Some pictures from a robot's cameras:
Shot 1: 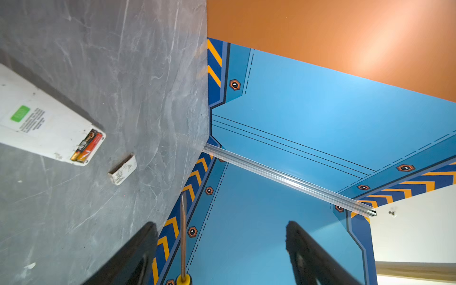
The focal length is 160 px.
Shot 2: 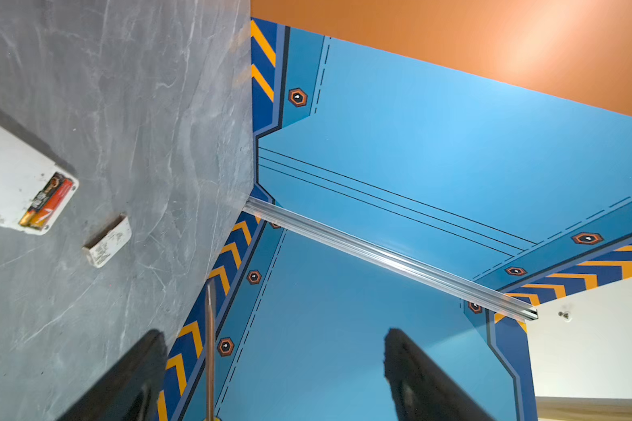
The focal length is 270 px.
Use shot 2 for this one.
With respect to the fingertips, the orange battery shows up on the left side of the frame.
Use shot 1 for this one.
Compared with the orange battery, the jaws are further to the right in the image.
